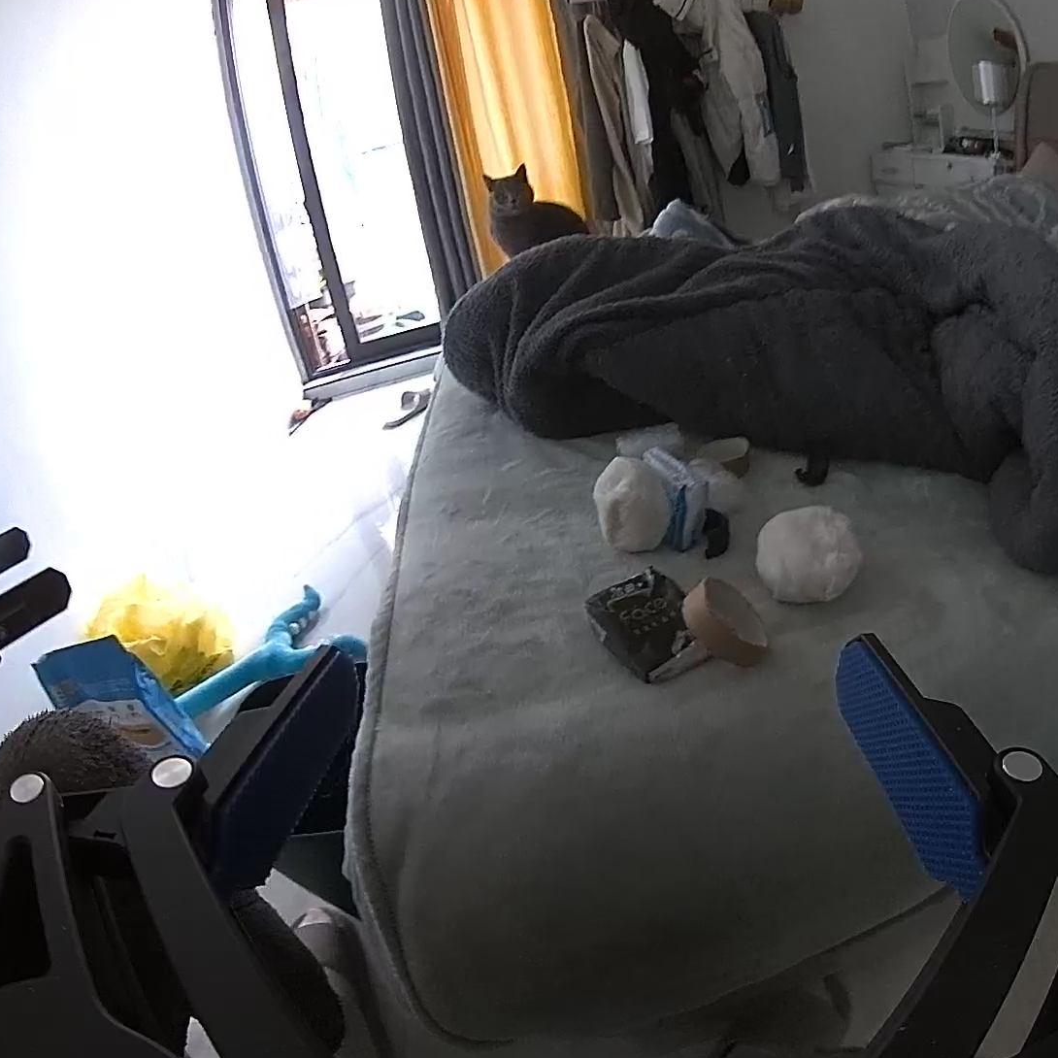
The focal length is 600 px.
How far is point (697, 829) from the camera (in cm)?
24.3
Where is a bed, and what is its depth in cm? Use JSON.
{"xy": [598, 788], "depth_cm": 26.8}
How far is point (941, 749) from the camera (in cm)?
6.8
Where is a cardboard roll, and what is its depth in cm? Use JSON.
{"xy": [727, 622], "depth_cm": 31.1}
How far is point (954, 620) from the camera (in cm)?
31.0
